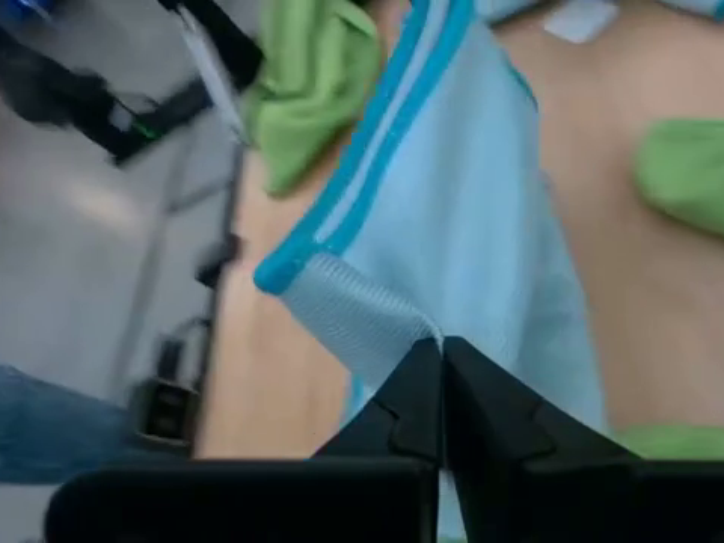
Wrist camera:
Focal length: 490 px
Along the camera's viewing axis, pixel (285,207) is 452 mm out.
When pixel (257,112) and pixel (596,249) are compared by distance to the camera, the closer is pixel (596,249).
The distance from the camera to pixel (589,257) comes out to 261 mm.
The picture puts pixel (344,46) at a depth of 475 mm.
